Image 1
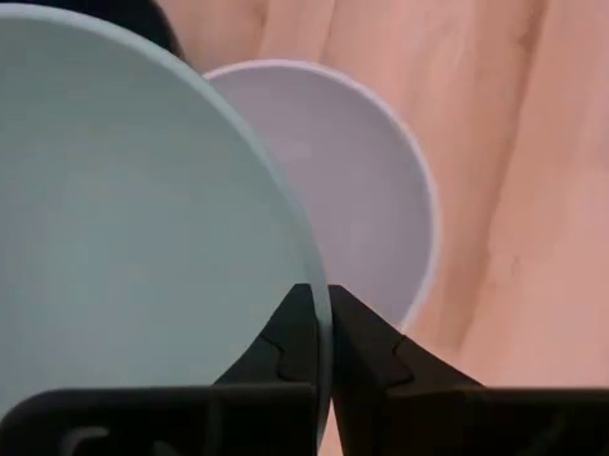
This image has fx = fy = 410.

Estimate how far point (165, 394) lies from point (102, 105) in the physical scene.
Around 4 in.
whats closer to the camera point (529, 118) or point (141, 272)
Point (141, 272).
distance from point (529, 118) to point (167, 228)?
Around 10 in.
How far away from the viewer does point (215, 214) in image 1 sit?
Around 4 in.
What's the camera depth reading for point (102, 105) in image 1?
Around 4 in.
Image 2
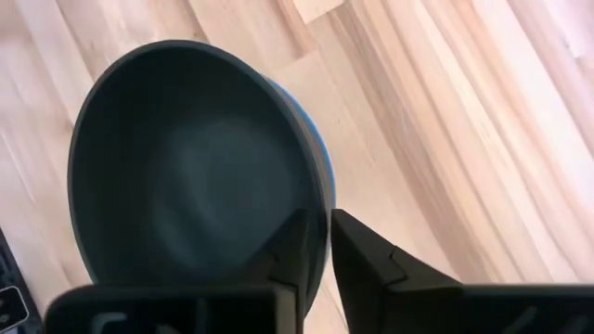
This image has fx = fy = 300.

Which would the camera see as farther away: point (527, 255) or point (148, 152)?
Point (527, 255).
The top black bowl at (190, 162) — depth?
Around 7 in.
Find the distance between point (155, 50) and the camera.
Around 6 in.
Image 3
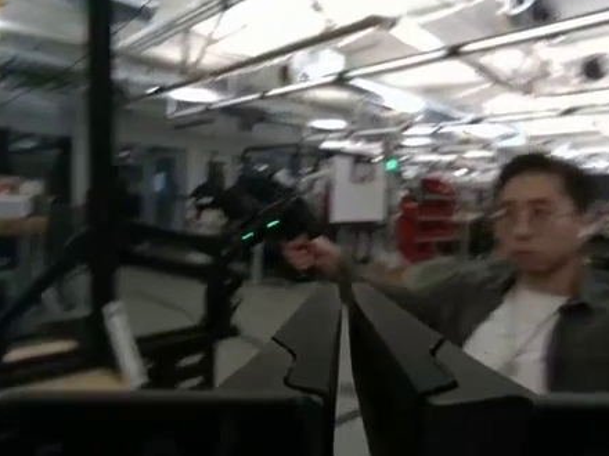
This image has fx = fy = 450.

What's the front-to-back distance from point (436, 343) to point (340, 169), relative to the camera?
Around 213 in.
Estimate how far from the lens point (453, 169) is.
Around 232 in.
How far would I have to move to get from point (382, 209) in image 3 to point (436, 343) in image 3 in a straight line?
Around 223 in.
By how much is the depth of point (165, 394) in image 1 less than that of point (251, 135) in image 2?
5 in.
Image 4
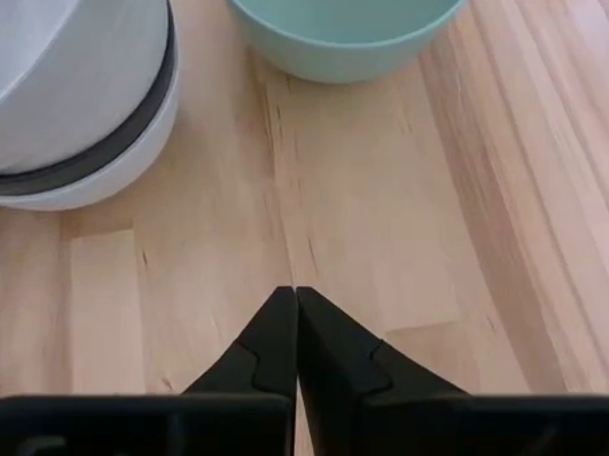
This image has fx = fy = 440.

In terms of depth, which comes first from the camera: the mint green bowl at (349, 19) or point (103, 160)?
Point (103, 160).
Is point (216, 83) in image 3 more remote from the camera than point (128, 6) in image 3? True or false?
True.
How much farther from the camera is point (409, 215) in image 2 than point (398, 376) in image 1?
8 in.
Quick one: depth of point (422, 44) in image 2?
Around 11 in.
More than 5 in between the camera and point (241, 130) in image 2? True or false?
True.
